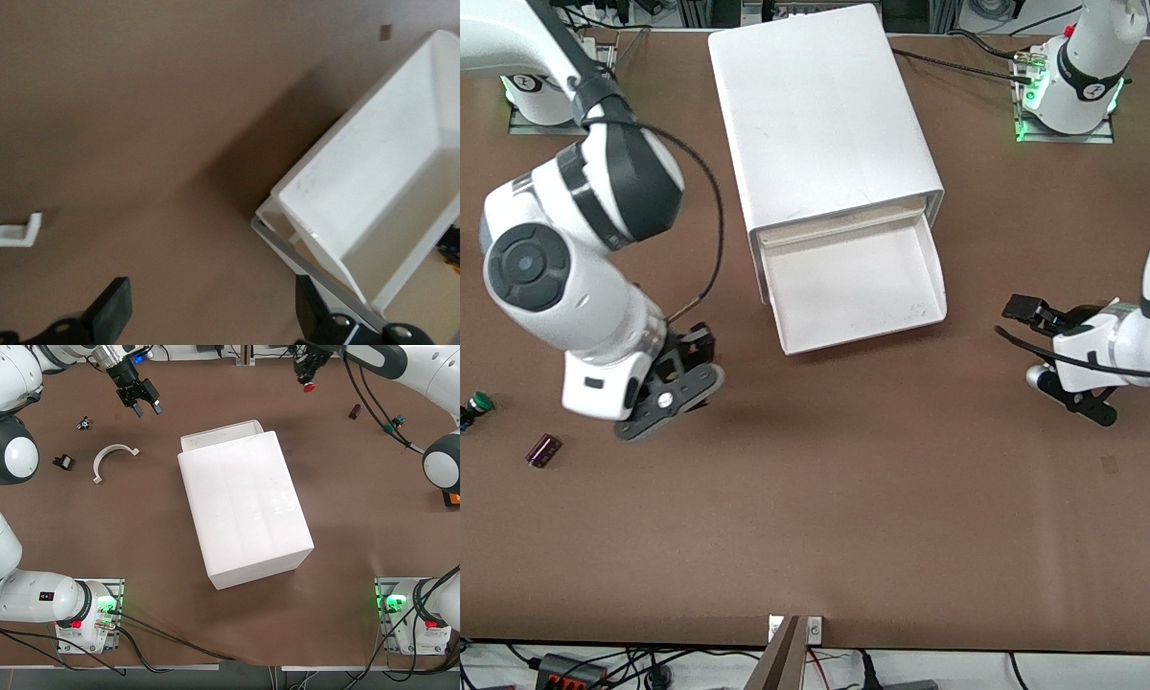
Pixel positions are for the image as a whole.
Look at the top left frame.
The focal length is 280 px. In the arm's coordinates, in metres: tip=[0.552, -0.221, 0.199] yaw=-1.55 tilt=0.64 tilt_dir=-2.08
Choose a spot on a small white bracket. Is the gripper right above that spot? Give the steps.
Small white bracket: pixel (21, 232)
Going straight down, the gripper lands at: (128, 174)
Offset right in the picture: about -0.113 m
Offset up in the picture: about -0.036 m
Picture right, in the arm's axes = (cos(yaw), sin(yaw)) = (cos(-1.55), sin(-1.55)) = (0.021, -1.000)
Picture up, in the arm's axes = (-sin(yaw), cos(yaw)) = (1.000, 0.021)
Move = offset right * picture right + offset up * picture up = -0.113 * (0.021, -1.000) + (-0.036) * (1.000, 0.021) = (-0.038, 0.112) m
Goal = tip + move = (0.552, -0.221) + (-0.038, 0.112) = (0.514, -0.109) m
Distance to move = sqrt((-0.038)^2 + 0.112^2) = 0.118 m
Lined up (within 0.02 m)? 0.118 >= 0.02, so no
